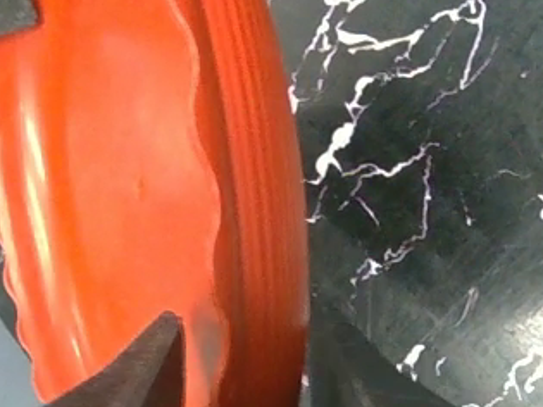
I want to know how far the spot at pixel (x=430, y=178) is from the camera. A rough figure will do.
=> approx. 0.34 metres
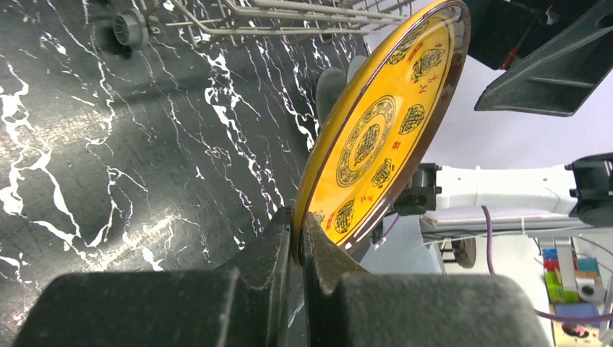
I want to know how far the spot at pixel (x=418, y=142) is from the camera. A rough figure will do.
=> approx. 0.21 metres
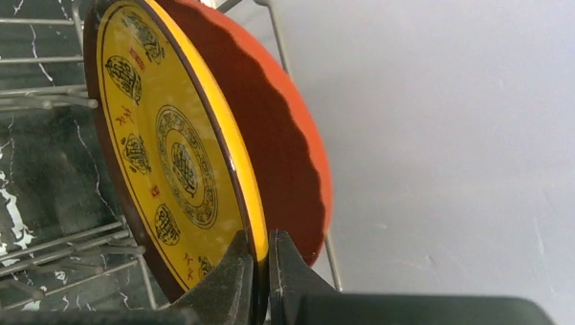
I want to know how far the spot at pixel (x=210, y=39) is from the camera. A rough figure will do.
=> approx. 0.17 metres
